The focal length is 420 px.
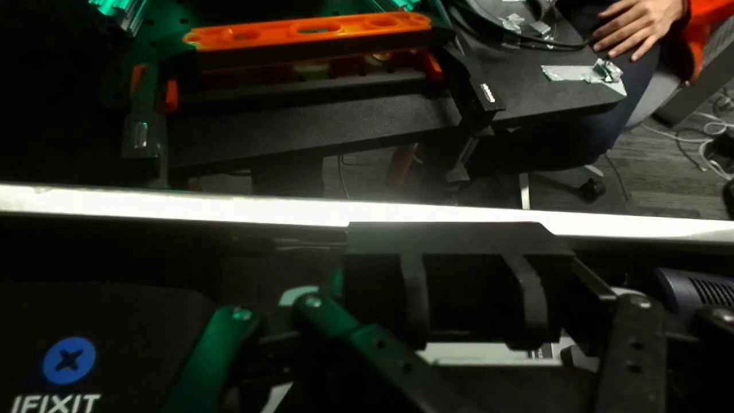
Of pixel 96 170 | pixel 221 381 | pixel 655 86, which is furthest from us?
pixel 655 86

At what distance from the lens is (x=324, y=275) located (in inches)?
10.84

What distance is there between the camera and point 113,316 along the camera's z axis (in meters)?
0.208

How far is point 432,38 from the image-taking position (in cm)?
34.7

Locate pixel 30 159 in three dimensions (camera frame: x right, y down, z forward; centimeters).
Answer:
(-20.8, -3.1, 25.9)

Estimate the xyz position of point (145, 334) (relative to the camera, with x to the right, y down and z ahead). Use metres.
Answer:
(-0.110, 0.062, 0.208)

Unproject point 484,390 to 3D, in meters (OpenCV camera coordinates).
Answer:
(0.024, 0.037, 0.086)

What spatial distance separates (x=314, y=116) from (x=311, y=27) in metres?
0.066

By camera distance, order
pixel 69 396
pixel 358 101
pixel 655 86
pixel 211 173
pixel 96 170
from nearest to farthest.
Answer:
pixel 69 396 → pixel 96 170 → pixel 211 173 → pixel 358 101 → pixel 655 86

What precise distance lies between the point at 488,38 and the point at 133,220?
0.365m

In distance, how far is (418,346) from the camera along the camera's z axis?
0.402 feet

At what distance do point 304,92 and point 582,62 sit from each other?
0.956ft

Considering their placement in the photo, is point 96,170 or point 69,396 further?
point 96,170

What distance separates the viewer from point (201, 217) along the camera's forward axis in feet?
0.685

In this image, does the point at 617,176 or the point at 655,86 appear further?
the point at 617,176

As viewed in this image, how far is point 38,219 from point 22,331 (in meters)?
0.053

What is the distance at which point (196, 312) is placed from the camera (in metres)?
0.221

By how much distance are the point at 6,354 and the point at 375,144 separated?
0.252 metres

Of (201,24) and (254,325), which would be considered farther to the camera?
(201,24)

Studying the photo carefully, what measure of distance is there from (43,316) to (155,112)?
0.399 ft

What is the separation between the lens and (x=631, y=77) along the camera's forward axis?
821 millimetres

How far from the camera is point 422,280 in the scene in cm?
12.6

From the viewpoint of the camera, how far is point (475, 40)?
0.417 m
